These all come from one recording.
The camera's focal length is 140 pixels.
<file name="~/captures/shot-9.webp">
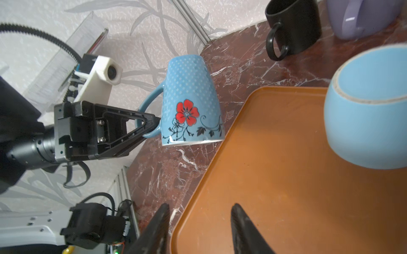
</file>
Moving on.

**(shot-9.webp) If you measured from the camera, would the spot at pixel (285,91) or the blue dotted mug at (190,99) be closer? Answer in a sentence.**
The blue dotted mug at (190,99) is the nearer one.

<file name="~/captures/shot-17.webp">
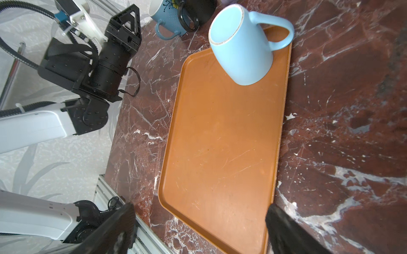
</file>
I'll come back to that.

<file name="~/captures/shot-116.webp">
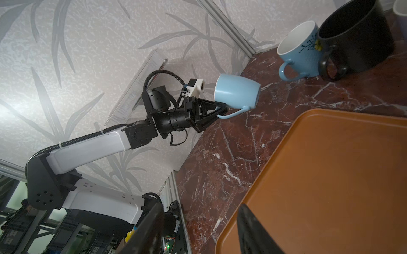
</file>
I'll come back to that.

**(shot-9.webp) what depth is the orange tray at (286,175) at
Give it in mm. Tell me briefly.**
Somewhere near 218 mm.

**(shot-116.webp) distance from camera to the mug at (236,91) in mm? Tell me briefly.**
About 352 mm from the camera.

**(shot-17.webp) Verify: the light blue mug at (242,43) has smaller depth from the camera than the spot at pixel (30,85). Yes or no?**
yes

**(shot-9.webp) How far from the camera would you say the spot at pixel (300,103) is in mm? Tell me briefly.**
Estimated at 256 mm.

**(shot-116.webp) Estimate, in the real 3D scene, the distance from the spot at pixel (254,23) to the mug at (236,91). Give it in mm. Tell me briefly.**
Best guess: 435 mm.

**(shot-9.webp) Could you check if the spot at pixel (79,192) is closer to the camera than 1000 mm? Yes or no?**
yes

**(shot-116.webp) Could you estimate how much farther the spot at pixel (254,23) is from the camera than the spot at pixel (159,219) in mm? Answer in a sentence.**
The spot at pixel (254,23) sits 516 mm further back.

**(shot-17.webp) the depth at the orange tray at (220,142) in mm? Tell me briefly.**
Looks like 294 mm.

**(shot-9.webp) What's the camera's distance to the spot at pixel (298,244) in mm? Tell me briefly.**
Around 176 mm.

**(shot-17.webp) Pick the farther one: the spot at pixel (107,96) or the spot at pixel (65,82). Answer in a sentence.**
It's the spot at pixel (107,96).

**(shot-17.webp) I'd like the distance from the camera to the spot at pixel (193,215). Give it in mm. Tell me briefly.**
Somewhere near 304 mm.

